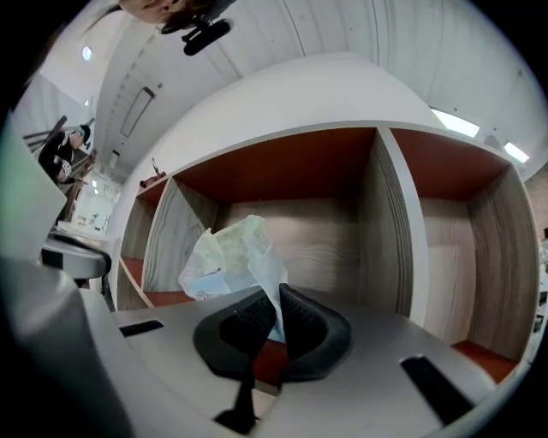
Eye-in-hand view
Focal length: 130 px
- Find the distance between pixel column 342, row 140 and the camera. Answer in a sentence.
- From the look of it, pixel column 342, row 140 is 0.107 meters from the camera.
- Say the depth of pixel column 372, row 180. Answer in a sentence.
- Along the camera's viewing axis, pixel column 372, row 180 is 0.120 meters out.
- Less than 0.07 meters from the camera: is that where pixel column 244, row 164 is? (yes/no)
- no
